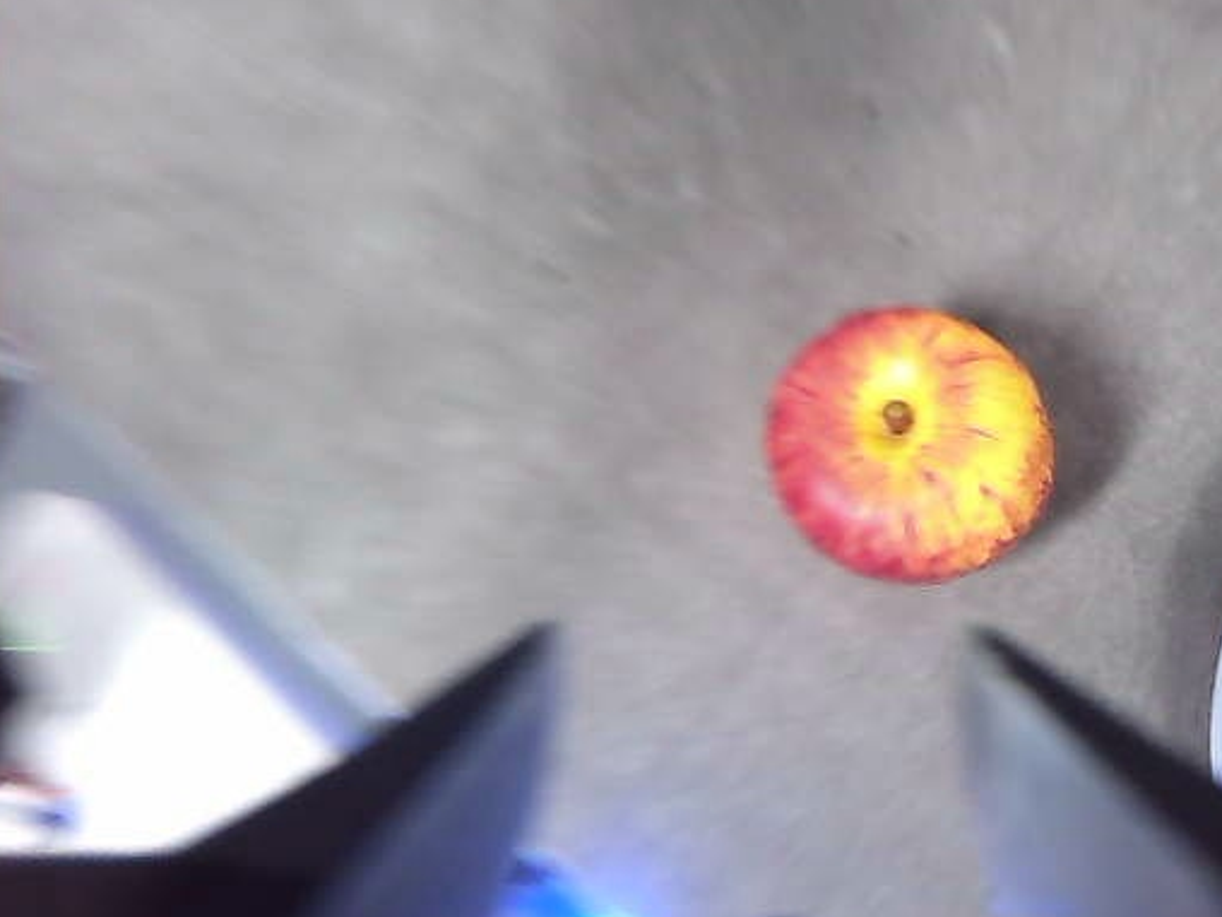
Find the true width of the apple. Reply in plain English.
The width of the apple is 7.2 centimetres.
